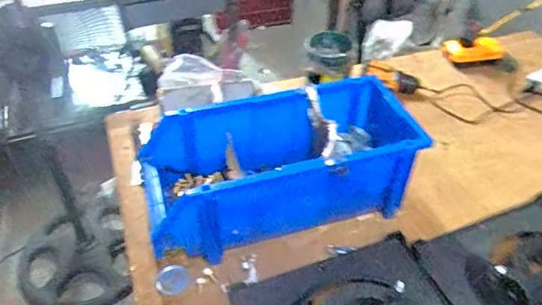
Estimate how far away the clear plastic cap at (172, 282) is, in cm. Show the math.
Endpoints: (155, 280), (190, 280)
Physical size ~ 5.6 cm
Apparent size = 190 - 155 = 35 px
Focal length ~ 450 px
Distance from the camera = focal length * physical size / apparent size = 450 * 5.6 / 35 = 72.0 cm
